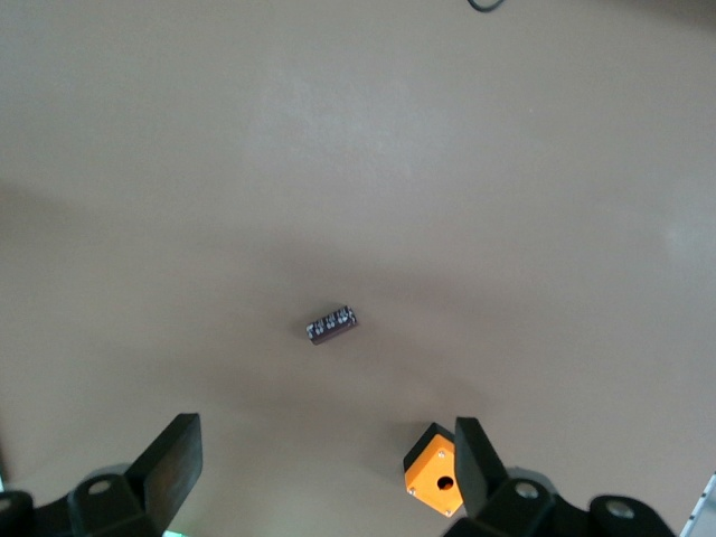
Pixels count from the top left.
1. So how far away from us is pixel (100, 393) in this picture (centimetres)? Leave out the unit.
60.8
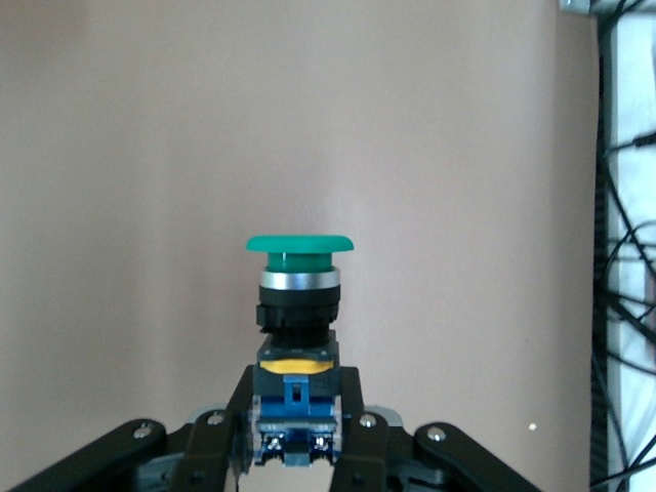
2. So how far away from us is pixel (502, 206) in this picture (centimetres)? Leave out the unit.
37.0
